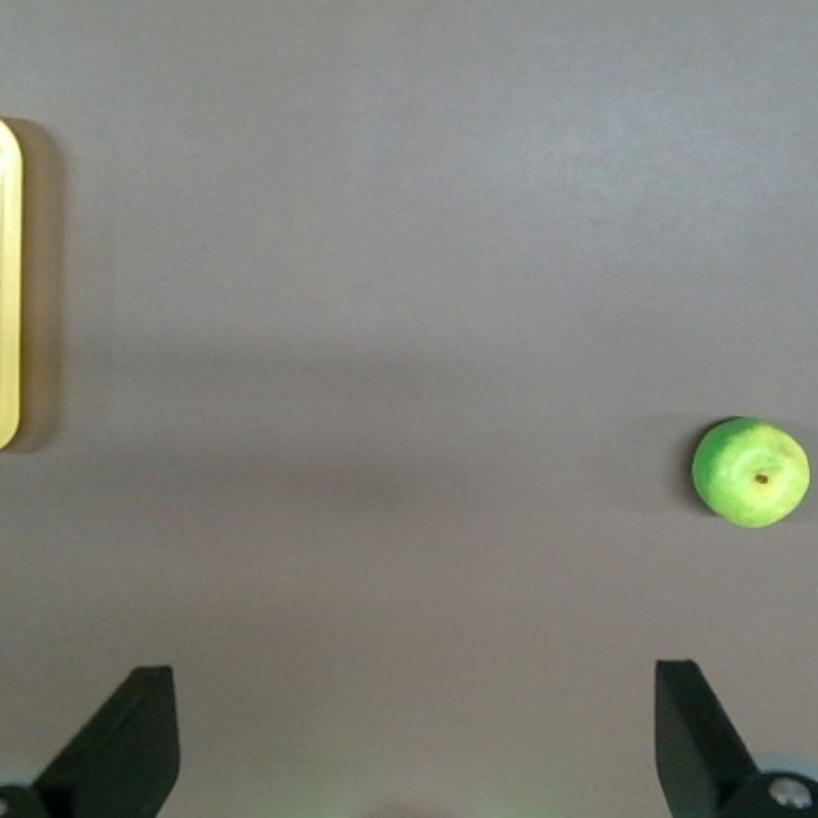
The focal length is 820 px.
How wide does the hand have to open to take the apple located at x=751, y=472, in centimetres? It's about 8.0 centimetres across.
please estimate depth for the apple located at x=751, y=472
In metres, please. I'd say 0.584 metres.
